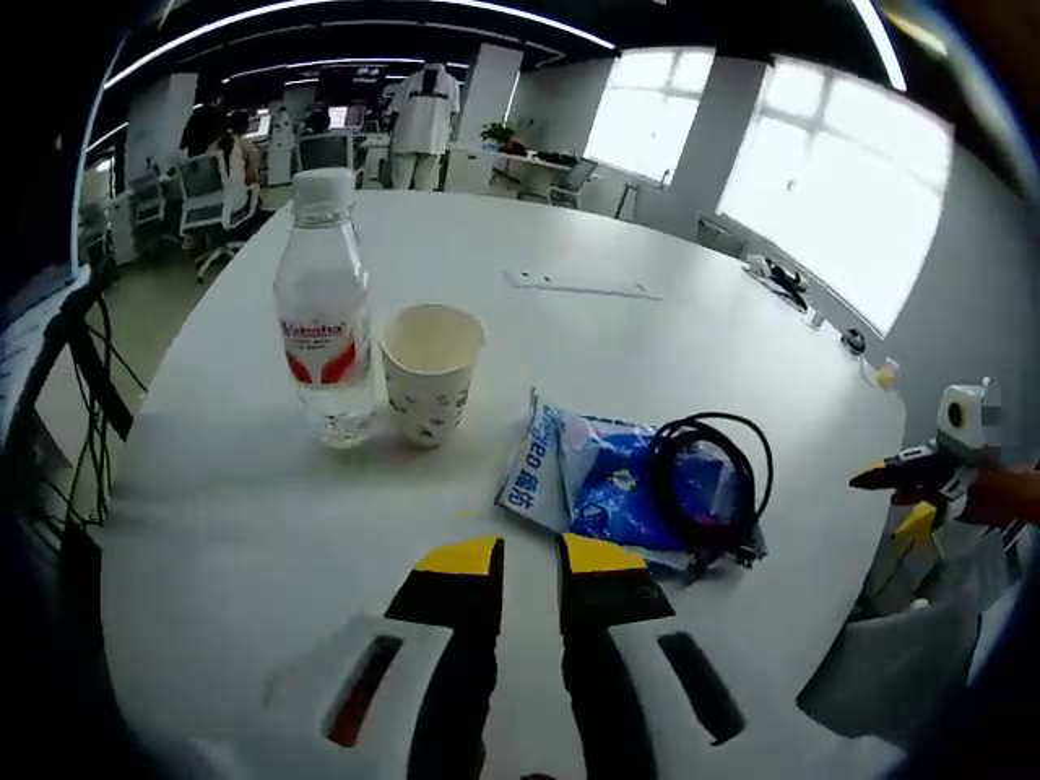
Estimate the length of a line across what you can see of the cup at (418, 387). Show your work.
Physical span ≈ 9.3 cm
Edge pixels: (404, 436), (442, 305)
Span in pixels = sqrt((442 - 404)^2 + (436 - 305)^2) = 136 px
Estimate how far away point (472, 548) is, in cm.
10.2
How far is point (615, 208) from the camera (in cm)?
340.2
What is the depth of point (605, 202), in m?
3.501
